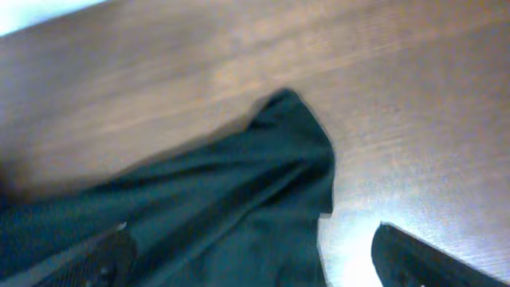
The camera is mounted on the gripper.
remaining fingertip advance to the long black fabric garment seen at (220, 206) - 15 cm
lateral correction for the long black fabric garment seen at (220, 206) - left
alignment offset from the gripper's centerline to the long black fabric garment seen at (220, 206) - left by 4 cm and down by 10 cm
